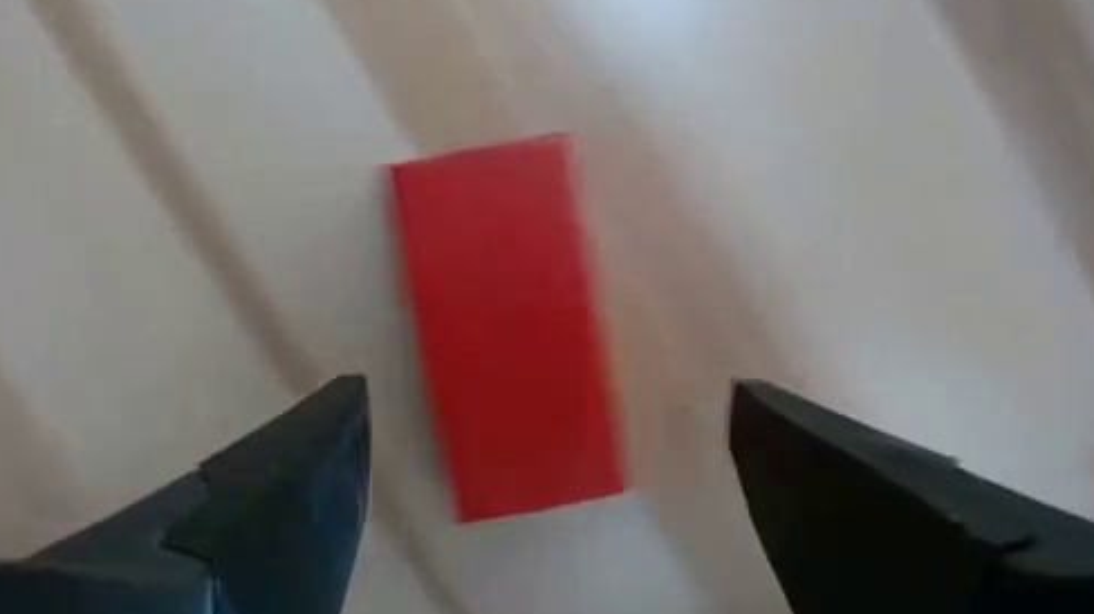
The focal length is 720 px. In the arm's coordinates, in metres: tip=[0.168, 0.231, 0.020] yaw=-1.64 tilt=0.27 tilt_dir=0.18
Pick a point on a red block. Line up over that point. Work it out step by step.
Red block: at (487, 205)
Spot straight below the gripper: (559, 392)
Error right in the image ~ -0.012 m
Error up in the image ~ 0.030 m
Image right, in the arm's axes = (cos(yaw), sin(yaw)) = (cos(-1.64), sin(-1.64)) = (-0.069, -0.998)
Image up, in the arm's axes = (-sin(yaw), cos(yaw)) = (0.998, -0.069)
Move = error right * image right + error up * image up = -0.012 * (-0.069, -0.998) + 0.030 * (0.998, -0.069) = (0.031, 0.010) m
New position = tip + move = (0.168, 0.231) + (0.031, 0.010) = (0.199, 0.241) m
Distance to move = sqrt(0.031**2 + 0.010**2) = 0.033 m
Already lined up (within 0.02 m)? 0.033 >= 0.02, so no
